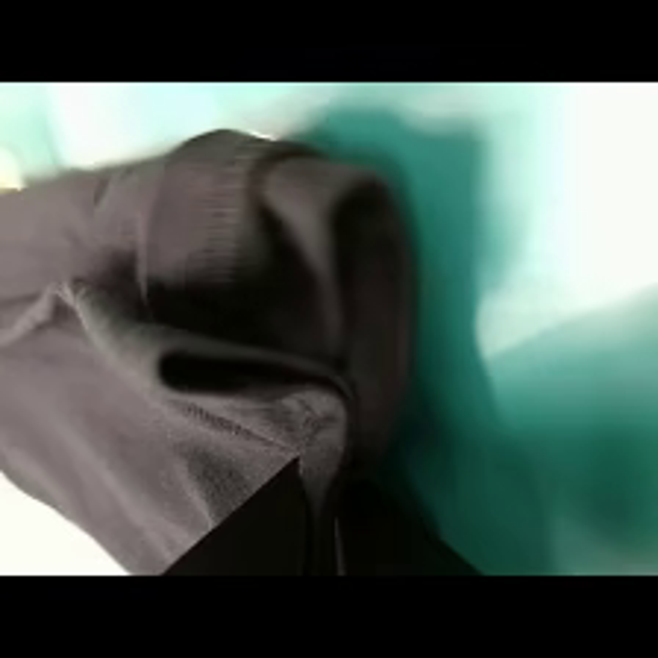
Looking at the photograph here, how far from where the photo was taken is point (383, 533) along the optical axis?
11.9 cm

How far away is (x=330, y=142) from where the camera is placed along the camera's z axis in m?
0.147

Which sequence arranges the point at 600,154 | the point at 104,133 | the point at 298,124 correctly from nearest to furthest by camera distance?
1. the point at 600,154
2. the point at 298,124
3. the point at 104,133

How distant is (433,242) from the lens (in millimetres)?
137

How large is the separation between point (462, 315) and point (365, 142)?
0.041 meters

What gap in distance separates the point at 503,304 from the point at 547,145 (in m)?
0.031

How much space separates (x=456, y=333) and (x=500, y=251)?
0.071ft

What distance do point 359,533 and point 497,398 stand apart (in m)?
0.045

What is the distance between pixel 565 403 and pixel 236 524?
6.7cm

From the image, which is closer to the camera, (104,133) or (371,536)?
(371,536)

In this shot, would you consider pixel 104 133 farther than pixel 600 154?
Yes

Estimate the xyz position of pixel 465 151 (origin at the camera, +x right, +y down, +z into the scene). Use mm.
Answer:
(33, -40, 125)

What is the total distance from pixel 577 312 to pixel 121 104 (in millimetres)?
144

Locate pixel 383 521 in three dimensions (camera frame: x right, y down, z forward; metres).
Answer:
(0.018, 0.029, 0.124)

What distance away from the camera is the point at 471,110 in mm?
121

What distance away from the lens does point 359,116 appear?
0.454 feet

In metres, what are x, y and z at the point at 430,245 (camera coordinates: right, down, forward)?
(0.030, -0.025, 0.138)

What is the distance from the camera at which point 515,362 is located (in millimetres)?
135

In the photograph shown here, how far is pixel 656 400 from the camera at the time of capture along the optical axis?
11.8cm

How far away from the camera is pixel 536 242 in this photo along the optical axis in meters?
0.122

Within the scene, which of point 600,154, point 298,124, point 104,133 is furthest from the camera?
point 104,133

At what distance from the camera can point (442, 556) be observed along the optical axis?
0.110 m

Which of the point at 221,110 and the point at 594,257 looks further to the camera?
the point at 221,110
